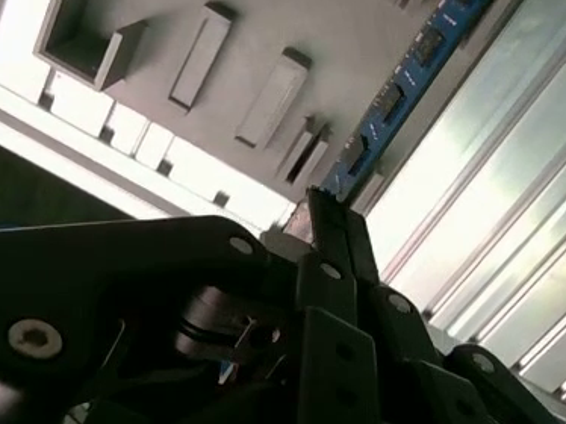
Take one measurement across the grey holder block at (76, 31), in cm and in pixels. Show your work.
Actual size ≈ 4.5 cm
Edges: (46, 16), (131, 58)
Apparent size = √((131 - 46)² + (58 - 16)²) = 95 px
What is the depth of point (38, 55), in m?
0.30
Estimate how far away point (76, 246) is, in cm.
9.3
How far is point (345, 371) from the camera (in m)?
0.09
